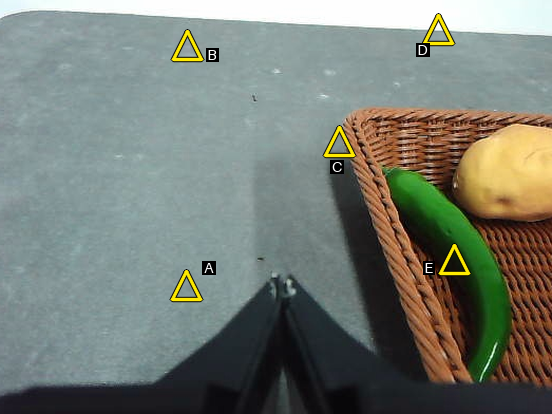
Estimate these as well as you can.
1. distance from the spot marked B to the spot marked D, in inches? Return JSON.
{"value_in": 15.9}
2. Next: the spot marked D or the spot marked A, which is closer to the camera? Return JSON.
{"value": "spot marked A"}
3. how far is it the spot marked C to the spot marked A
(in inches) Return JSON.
{"value_in": 8.6}
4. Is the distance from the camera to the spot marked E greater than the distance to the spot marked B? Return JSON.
{"value": false}
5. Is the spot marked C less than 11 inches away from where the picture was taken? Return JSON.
{"value": false}
